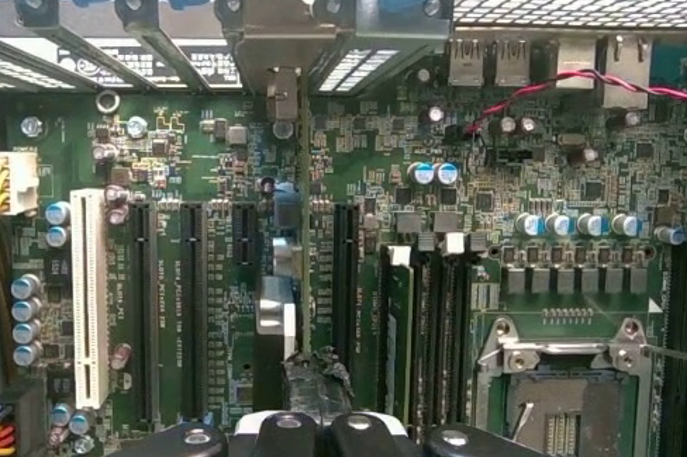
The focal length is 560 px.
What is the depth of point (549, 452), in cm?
23.6
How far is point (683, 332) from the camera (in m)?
0.23
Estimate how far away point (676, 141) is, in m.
0.23
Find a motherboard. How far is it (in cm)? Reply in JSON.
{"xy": [473, 263], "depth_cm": 22.4}
